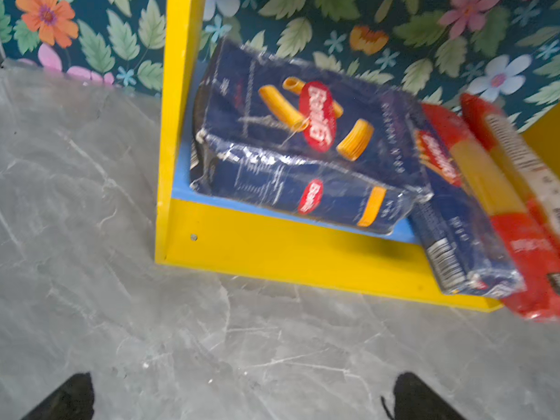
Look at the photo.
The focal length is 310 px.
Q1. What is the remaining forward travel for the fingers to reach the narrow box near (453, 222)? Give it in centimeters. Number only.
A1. 18.9

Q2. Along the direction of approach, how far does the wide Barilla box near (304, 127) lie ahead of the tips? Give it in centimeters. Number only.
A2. 20.8

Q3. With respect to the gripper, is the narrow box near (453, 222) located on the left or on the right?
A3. right

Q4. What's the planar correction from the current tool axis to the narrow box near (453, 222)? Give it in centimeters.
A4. right: 19.5; down: 4.6

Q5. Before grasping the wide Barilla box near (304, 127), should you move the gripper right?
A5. yes

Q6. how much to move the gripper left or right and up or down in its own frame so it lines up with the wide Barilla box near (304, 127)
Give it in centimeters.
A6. right: 5.3; up: 3.2

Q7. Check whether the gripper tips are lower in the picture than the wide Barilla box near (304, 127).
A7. yes

